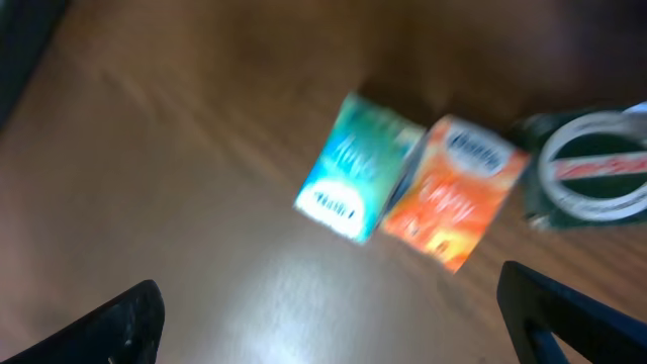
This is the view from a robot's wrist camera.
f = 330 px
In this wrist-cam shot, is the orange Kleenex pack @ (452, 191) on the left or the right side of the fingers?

Right.

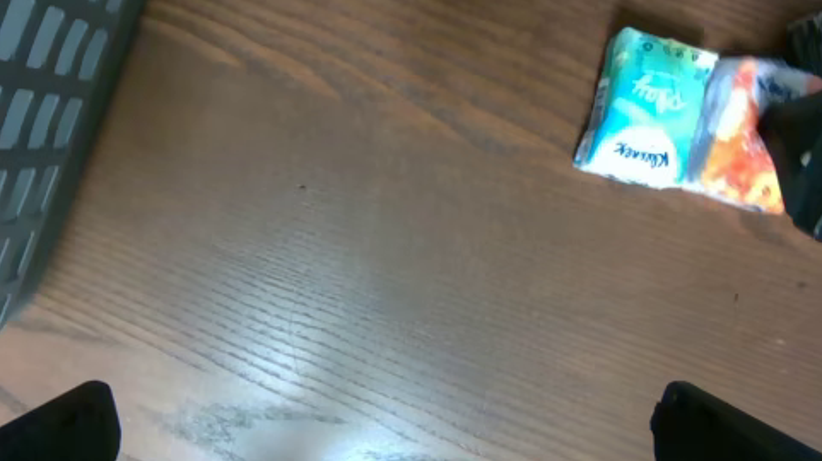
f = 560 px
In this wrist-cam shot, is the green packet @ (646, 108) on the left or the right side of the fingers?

Right.

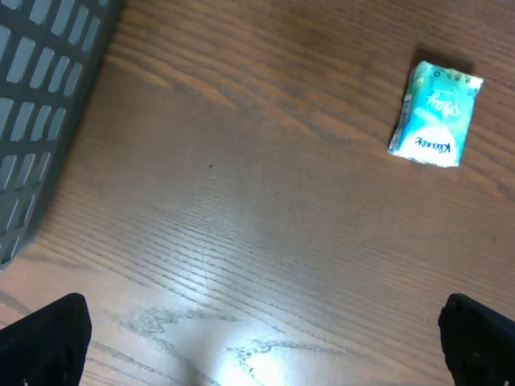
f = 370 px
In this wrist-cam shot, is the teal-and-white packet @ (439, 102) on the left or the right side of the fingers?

Right.

